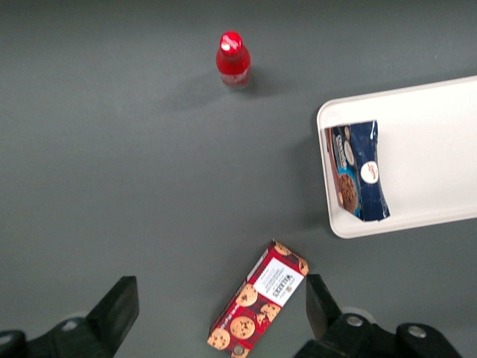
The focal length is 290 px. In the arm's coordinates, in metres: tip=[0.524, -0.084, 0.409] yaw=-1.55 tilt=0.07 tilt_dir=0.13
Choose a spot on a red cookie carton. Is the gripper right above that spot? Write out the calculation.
Red cookie carton: pixel (258, 306)
Going straight down, the gripper lands at: (235, 190)
Offset right in the picture ~ 0.043 m
Offset up in the picture ~ -0.214 m
Picture right, in the arm's axes = (cos(yaw), sin(yaw)) = (cos(-1.55), sin(-1.55)) = (0.021, -1.000)
Picture up, in the arm's axes = (-sin(yaw), cos(yaw)) = (1.000, 0.021)
Move = offset right * picture right + offset up * picture up = 0.043 * (0.021, -1.000) + (-0.214) * (1.000, 0.021) = (-0.213, -0.047) m
Goal = tip + move = (0.524, -0.084) + (-0.213, -0.047) = (0.311, -0.131) m
Length of the move = sqrt((-0.213)**2 + (-0.047)**2) = 0.218 m
Lined up (within 0.02 m)? 0.218 >= 0.02, so no
